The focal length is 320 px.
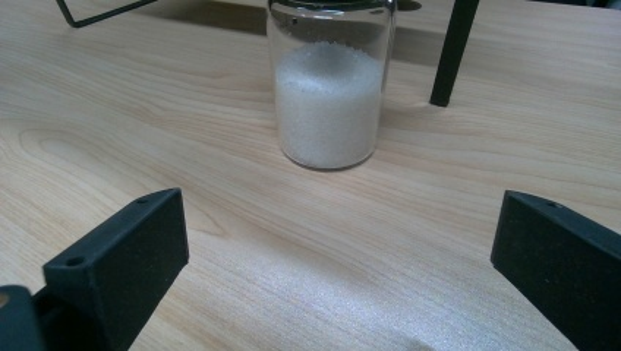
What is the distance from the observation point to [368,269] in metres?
0.16

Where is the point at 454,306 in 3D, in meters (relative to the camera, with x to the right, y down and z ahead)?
(0.068, 0.062, 0.148)

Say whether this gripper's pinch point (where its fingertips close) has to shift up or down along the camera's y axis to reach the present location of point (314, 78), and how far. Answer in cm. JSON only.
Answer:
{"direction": "up", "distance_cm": 6.1}

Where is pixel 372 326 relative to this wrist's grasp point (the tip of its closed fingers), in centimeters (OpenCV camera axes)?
(1.9, 6.2, 3.0)

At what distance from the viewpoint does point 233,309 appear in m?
0.15

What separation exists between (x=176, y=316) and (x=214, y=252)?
3.6 cm

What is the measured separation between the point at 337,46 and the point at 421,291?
13.1 centimetres

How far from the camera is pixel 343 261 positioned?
0.17 meters

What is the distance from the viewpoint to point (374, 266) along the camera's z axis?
164 millimetres

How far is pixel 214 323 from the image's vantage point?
144 mm

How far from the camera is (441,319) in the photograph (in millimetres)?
144

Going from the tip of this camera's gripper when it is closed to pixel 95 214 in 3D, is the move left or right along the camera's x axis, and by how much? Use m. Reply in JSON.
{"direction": "left", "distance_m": 0.134}

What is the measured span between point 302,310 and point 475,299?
8.2 centimetres

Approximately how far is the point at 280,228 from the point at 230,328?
0.06m

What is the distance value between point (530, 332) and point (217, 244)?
15.5 centimetres

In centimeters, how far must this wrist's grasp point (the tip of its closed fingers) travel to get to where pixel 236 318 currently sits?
8.0

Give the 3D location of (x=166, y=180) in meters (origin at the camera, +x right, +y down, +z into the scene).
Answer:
(-0.094, 0.004, 0.207)

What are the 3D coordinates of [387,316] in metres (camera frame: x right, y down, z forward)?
(0.035, 0.065, 0.145)

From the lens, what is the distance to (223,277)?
0.16 meters

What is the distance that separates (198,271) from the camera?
0.532 ft

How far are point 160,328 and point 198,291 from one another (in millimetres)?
22

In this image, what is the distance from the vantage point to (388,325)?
142mm
